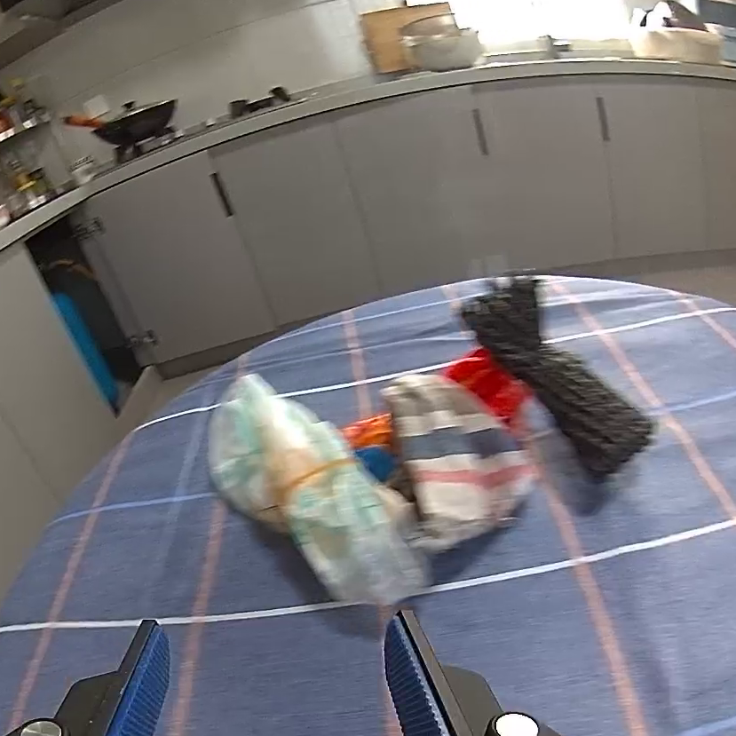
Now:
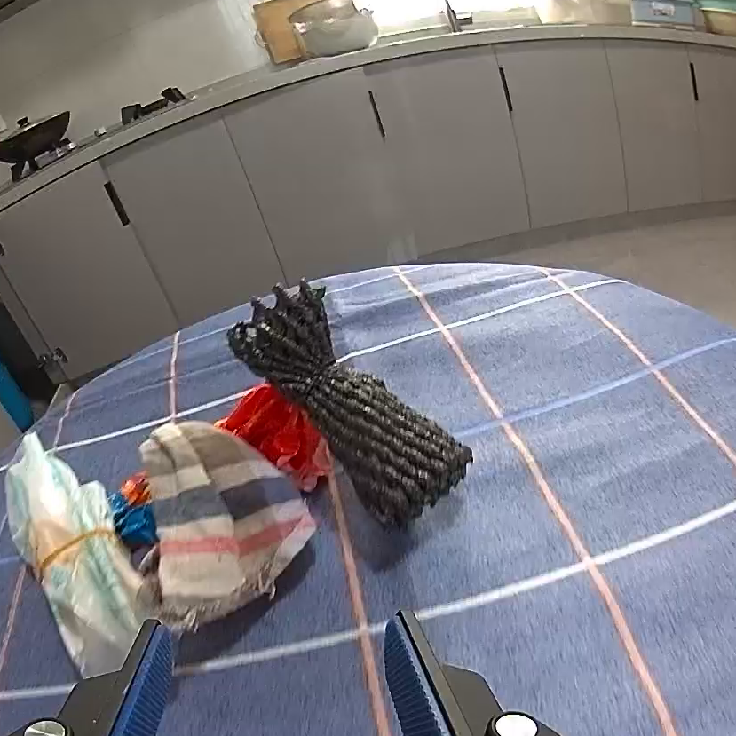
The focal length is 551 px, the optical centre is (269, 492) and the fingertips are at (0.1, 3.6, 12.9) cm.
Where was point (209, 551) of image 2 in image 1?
[460, 482]
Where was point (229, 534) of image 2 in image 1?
[474, 470]
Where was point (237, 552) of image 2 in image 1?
[483, 485]
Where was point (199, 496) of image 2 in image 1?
[447, 436]
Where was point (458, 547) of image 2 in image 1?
[641, 501]
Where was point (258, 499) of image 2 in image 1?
[493, 445]
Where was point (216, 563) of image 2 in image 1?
[467, 492]
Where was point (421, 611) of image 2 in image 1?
[621, 546]
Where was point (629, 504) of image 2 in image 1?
out of view
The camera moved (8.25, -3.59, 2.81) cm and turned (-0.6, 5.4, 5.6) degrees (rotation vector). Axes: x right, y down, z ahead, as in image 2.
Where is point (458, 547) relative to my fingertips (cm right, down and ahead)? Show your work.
Match in image 1: (641, 501)
Lens distortion: too large to triangulate
Estimated depth ~ 20.7 cm
Right of the camera ~ 7.4 cm
Down from the camera ~ 2.2 cm
Offset = (right, down, depth) - fingertips = (7.4, 2.2, 20.7) - (0.1, 3.6, 12.9) = (7.3, -1.4, 7.8) cm
Would the fingertips close on that exact spot? no
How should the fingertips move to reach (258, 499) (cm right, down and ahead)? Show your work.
Match in image 1: (493, 445)
Lens distortion: too large to triangulate
Estimated depth ~ 21.9 cm
Right of the camera = (x - centre x) * depth / focal length = (258 - 269) * 21.9 / 551 = -0.4 cm
Down from the camera = (y - centre y) * depth / focal length = (499 - 492) * 21.9 / 551 = 0.3 cm
Offset = (right, down, depth) - fingertips = (-0.4, 0.3, 21.9) - (0.1, 3.6, 12.9) = (-0.5, -3.3, 9.0) cm
Would the fingertips close on that exact spot? no
